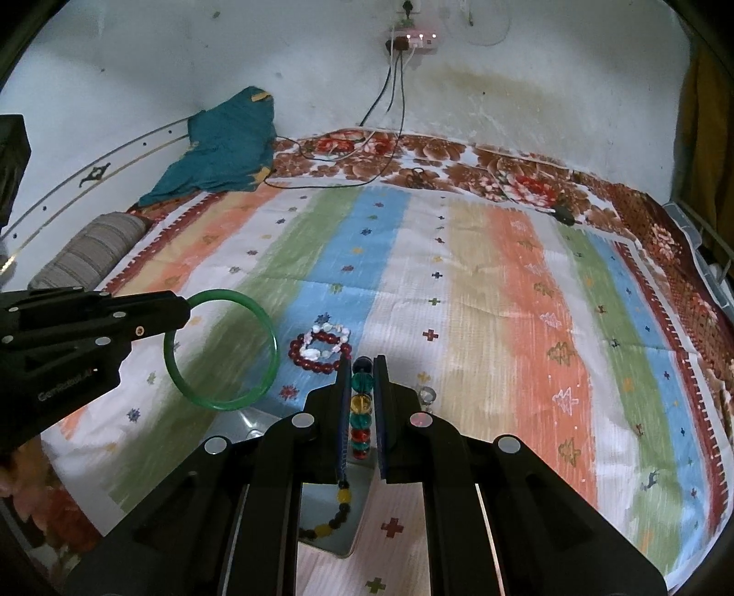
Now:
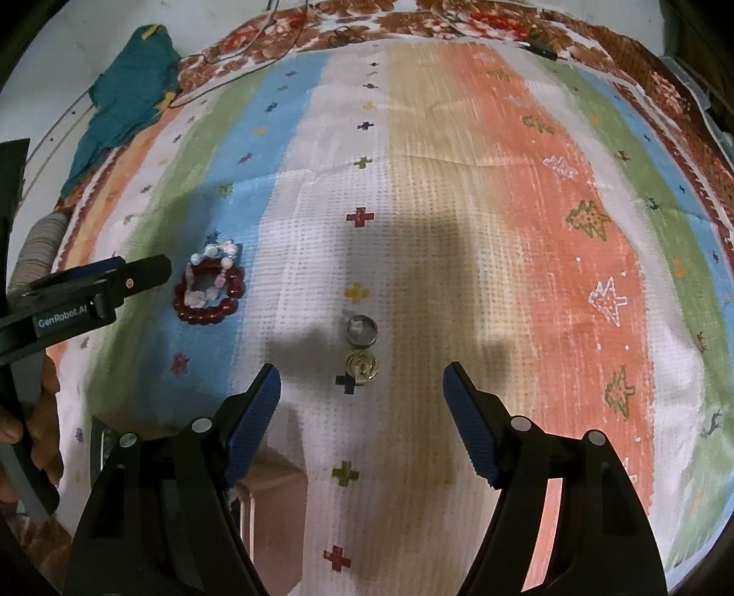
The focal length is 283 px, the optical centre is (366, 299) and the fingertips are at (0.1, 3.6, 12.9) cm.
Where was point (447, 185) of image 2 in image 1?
[481, 326]
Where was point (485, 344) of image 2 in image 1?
[490, 415]
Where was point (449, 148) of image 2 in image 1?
[485, 302]
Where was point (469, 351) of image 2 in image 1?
[481, 417]
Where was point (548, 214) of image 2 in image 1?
[536, 350]
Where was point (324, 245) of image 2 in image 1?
[407, 346]
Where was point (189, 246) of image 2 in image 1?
[301, 316]
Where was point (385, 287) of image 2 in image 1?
[440, 377]
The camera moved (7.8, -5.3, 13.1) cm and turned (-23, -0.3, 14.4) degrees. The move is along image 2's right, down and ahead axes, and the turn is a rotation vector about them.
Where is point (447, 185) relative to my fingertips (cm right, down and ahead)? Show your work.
Same point in image 1: (481, 326)
Lens distortion: too large to triangulate
Depth ≈ 20.4 cm
Right of the camera ≈ 6.4 cm
Down from the camera ≈ -9.0 cm
Offset = (right, down, depth) − fingertips = (6.4, -9.0, 20.4) − (0.1, 3.6, 12.9) = (6.3, -12.6, 7.5) cm
Between the fingers? no
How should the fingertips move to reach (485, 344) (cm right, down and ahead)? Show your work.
Same point in image 1: (490, 415)
Lens distortion: too large to triangulate
Depth ≈ 16.0 cm
Right of the camera ≈ 7.2 cm
Down from the camera ≈ 2.7 cm
Offset = (right, down, depth) − fingertips = (7.2, 2.7, 16.0) − (0.1, 3.6, 12.9) = (7.1, -0.9, 3.1) cm
Between the fingers? no
